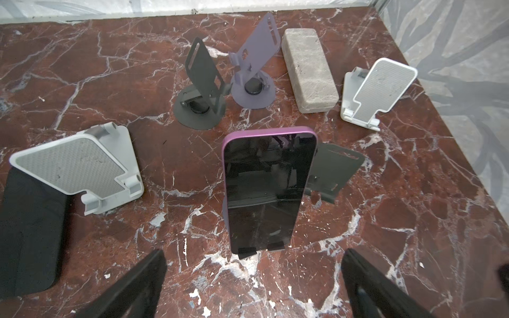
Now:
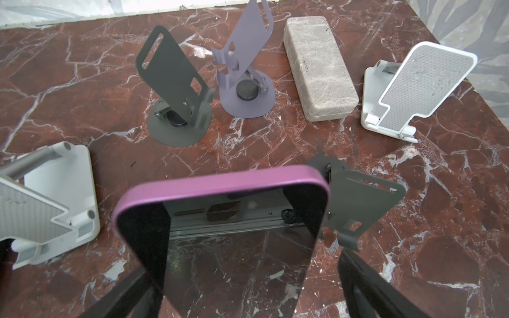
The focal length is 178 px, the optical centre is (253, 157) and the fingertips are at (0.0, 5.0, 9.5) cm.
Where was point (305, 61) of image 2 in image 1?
[299, 66]
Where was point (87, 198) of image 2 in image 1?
[134, 166]
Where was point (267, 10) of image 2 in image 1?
[274, 27]
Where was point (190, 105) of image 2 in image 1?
[213, 97]
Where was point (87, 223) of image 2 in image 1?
[136, 184]
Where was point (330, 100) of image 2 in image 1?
[318, 97]
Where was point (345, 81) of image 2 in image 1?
[329, 82]
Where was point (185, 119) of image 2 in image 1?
[204, 108]
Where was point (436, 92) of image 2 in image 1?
[392, 93]
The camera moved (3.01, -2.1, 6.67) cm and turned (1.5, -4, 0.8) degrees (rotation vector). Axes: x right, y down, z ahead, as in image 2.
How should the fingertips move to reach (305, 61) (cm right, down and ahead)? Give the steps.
Match in image 1: (299, 66)
Lens distortion: small
With the camera's turn undone = (299, 66) rotated by (-1.5, 4, -0.8) degrees = (311, 69)
Disparity in y = 69 − 61 = 8 px, too small to triangulate
Depth ≈ 24.8 cm
Right of the camera ≈ 7.2 cm
Down from the camera ≈ -12.5 cm
Offset = (right, down, depth) − fingertips = (7.2, -12.5, 24.8) − (0.0, 5.0, 9.5) = (7.2, -17.5, 15.3) cm
Would the fingertips close on that exact spot? no
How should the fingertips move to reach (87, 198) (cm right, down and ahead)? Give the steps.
Match in image 1: (134, 166)
Lens distortion: small
With the camera's turn undone = (134, 166) rotated by (-1.5, 4, -0.8) degrees = (151, 172)
Disparity in x = 151 − 87 = 64 px
Pixels from centre = 151 − 253 = -102 px
Depth = (focal length × move right − pixels from centre × move ahead) / disparity = (178 × 3.01 − (-102) × 6.67) / 64 = (535.78 − (-680.34)) / 64 = 1216.12 / 64 = 19.0 cm
Right of the camera ≈ -17.7 cm
Down from the camera ≈ 4.0 cm
Offset = (right, down, depth) − fingertips = (-17.7, 4.0, 19.0) − (0.0, 5.0, 9.5) = (-17.7, -1.0, 9.5) cm
Would the fingertips close on that exact spot? no
